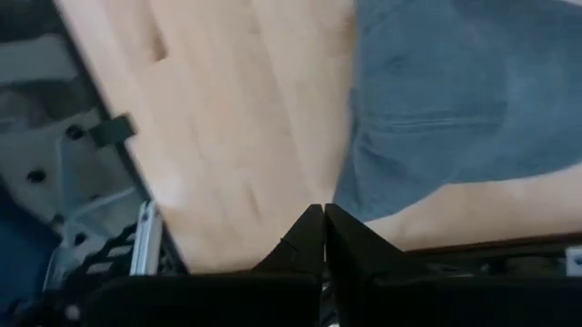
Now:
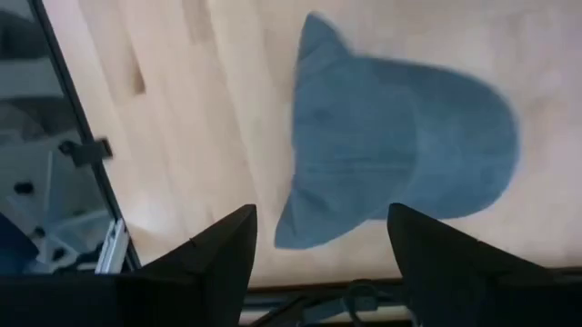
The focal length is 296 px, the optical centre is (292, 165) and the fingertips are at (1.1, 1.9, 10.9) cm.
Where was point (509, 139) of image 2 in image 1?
out of view
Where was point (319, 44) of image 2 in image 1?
out of view
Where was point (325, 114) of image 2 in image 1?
[402, 61]
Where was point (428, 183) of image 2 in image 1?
[518, 138]
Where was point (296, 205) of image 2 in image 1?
[360, 173]
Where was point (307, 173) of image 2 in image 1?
[379, 133]
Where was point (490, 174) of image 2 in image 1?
out of view
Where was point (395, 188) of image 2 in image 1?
[479, 145]
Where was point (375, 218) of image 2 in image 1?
[455, 182]
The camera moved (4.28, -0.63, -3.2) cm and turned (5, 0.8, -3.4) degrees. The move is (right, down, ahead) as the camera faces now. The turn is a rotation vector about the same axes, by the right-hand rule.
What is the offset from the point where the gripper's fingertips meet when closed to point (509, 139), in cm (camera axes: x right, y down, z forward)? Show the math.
In image 1: out of view, so can't triangulate
Depth by eye ≈ 22.0 cm
Right of the camera ≈ 16.3 cm
Down from the camera ≈ -2.0 cm
From the fingertips = (right, down, depth) - fingertips = (16.3, -2.0, 22.0) - (1.1, 1.9, 10.9) = (15.2, -3.9, 11.1) cm
Is that point where the fingertips would close? no
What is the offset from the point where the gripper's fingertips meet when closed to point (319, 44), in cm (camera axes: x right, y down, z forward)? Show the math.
In image 1: out of view, so can't triangulate
Depth by eye ≈ 22.5 cm
Right of the camera = (x - centre x) × depth / focal length = (319 - 292) × 22.5 / 296 = 2.1 cm
Down from the camera = (y - centre y) × depth / focal length = (44 - 165) × 22.5 / 296 = -9.2 cm
From the fingertips = (right, down, depth) - fingertips = (2.1, -9.2, 22.5) - (1.1, 1.9, 10.9) = (1.0, -11.1, 11.6) cm
Is that point where the fingertips would close? no
